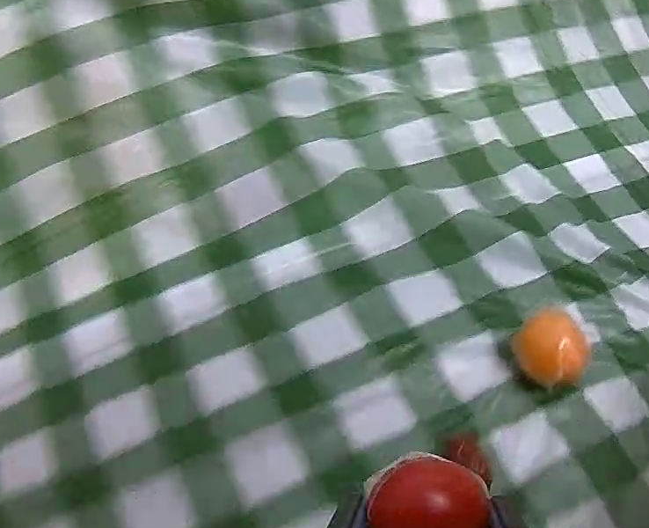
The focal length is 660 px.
From the look of it, the red fruit at (x=429, y=515) is 129 mm from the camera.
The image puts the orange fruit at (x=550, y=348) at a depth of 316 mm.
From the lens, the cloth at (x=187, y=161) is about 427 mm away.
Comparing the spot at (x=61, y=363) and the spot at (x=647, y=88), the more distant object is the spot at (x=647, y=88).
Along the camera's viewing axis, the spot at (x=40, y=428) is 330 mm out.
Of the spot at (x=388, y=449) and the spot at (x=382, y=193), the camera is farther from the spot at (x=382, y=193).
The camera is separated from the spot at (x=28, y=9) by 380 mm.
The spot at (x=127, y=59) is at a depth of 413 mm.
